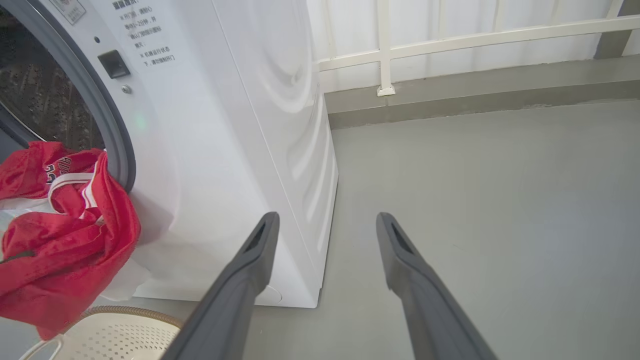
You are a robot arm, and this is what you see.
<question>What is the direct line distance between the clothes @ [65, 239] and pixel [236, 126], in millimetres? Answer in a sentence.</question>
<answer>The estimated distance from pixel [236, 126] to the clothes @ [65, 239] is 239 millimetres.</answer>
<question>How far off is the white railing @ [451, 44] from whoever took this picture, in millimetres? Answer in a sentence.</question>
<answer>From where the picture was taken, the white railing @ [451, 44] is about 853 millimetres away.</answer>
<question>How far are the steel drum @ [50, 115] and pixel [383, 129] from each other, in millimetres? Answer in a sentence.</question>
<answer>Taking depth into account, the steel drum @ [50, 115] and pixel [383, 129] are 884 millimetres apart.</answer>
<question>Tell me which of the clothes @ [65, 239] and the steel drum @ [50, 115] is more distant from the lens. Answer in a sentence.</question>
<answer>Between the clothes @ [65, 239] and the steel drum @ [50, 115], the more distant from the lens is the steel drum.</answer>
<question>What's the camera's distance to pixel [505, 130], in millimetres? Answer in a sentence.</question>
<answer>The distance between the lens and pixel [505, 130] is 765 millimetres.</answer>
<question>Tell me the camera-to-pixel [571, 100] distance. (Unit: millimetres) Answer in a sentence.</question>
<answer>Pixel [571, 100] is at a depth of 780 millimetres.</answer>
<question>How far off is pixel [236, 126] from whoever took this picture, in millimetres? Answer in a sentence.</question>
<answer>Pixel [236, 126] appears at a camera distance of 227 millimetres.</answer>
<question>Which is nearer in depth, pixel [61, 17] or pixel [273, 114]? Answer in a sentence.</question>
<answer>The nearer to the camera, of pixel [61, 17] and pixel [273, 114], is pixel [61, 17].</answer>
